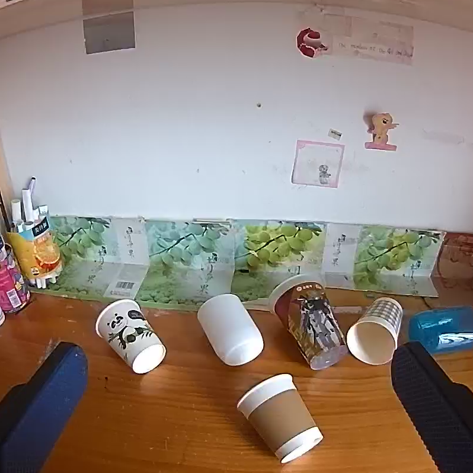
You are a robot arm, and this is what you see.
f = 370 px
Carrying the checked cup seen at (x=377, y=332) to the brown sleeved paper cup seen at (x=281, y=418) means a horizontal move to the left in the frame.
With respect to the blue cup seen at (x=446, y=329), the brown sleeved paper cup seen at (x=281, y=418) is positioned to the left in the frame.
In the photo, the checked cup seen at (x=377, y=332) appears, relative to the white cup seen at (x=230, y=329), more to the right.
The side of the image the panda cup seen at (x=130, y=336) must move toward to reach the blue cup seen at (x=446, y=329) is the right.
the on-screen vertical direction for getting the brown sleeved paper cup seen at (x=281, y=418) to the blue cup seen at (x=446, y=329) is up
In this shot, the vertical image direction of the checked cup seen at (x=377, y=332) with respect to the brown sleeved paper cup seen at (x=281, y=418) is up.
